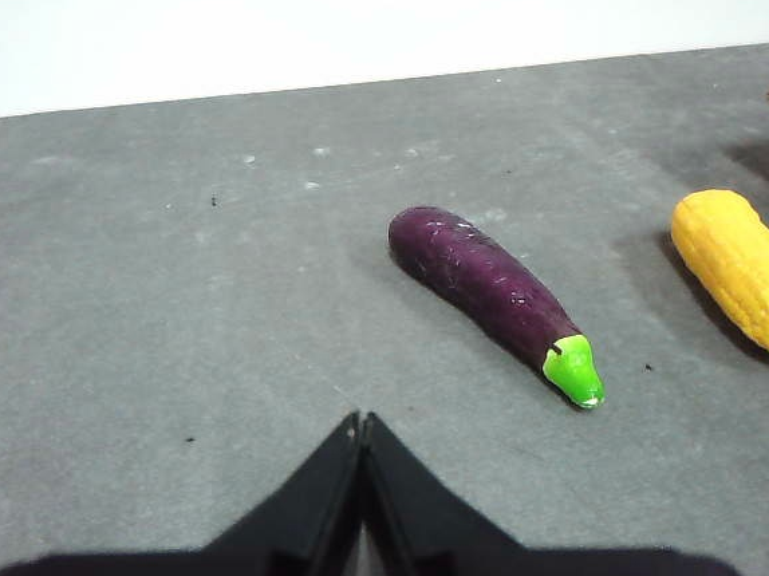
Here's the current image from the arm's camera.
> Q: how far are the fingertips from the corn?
26.1 cm
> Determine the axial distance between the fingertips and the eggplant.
17.4 cm
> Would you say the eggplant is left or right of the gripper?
right
